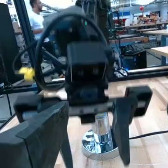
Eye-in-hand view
The separation between the fingertips and the socket seen at x=101, y=136 measures 236 millimeters.
